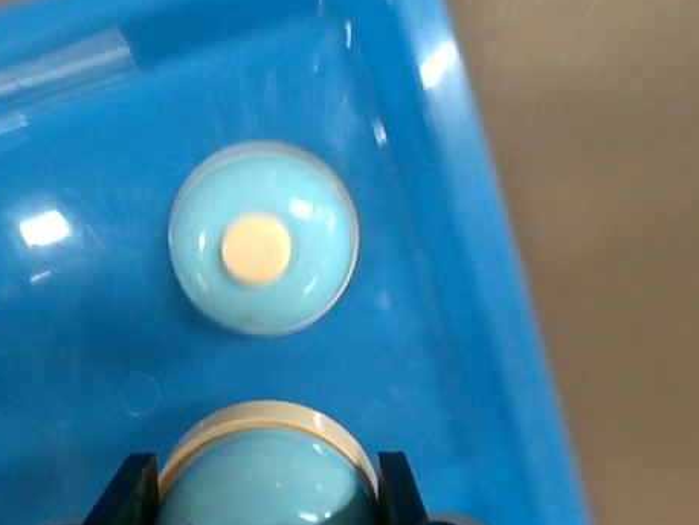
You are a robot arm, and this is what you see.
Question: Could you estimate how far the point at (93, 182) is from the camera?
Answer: 203 millimeters.

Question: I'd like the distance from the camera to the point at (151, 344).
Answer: 211 millimeters.

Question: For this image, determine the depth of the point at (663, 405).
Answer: 231 millimeters.

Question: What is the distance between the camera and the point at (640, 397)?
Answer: 230 millimeters.

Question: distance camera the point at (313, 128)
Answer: 207 millimeters.

